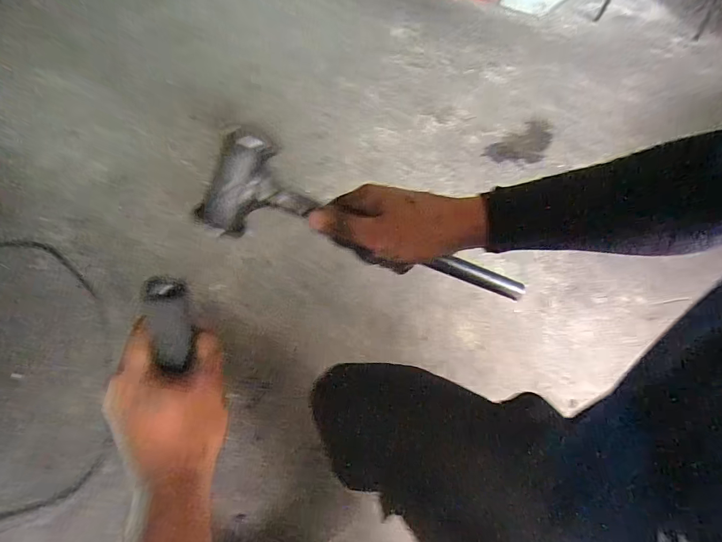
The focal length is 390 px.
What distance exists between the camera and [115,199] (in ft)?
4.489

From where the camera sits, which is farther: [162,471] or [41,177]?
[41,177]

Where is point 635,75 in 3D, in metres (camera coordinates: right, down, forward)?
(1.295, -0.922, 1.837)

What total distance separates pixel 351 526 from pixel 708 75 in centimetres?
252.9

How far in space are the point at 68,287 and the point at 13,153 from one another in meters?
0.543

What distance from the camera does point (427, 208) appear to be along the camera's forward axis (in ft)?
1.130

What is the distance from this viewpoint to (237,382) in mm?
865

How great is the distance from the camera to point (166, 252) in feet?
3.609

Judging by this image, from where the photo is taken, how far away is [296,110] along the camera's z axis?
4.945ft

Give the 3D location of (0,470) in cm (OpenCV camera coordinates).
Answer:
(-72.7, 40.2, 78.7)

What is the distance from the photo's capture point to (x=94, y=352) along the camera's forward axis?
0.942 m

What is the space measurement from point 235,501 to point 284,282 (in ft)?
1.691

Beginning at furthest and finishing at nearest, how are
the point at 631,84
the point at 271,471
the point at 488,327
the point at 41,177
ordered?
the point at 631,84
the point at 41,177
the point at 488,327
the point at 271,471

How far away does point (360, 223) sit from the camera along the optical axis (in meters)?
0.341

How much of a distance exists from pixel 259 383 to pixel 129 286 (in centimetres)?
46.6

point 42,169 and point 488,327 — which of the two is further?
point 42,169

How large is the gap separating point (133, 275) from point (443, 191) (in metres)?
1.006

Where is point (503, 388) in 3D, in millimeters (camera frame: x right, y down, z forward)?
(325, 268, 889)

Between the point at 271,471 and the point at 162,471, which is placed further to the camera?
the point at 271,471

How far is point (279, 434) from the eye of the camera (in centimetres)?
82.1

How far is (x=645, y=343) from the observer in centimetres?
94.9

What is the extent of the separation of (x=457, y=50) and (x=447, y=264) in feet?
6.255

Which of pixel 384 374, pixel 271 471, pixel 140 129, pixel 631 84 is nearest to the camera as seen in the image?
pixel 384 374
